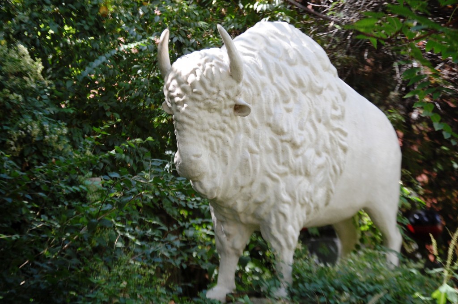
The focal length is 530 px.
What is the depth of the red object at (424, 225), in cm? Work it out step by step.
Edge pixels: (406, 225), (442, 225)
Real size ≈ 33.5 cm
Size in pixels = 442 - 406 = 36 px
Depth = focal length × real size / size in pixels = 530 × 33.5 / 36 = 493.2 cm
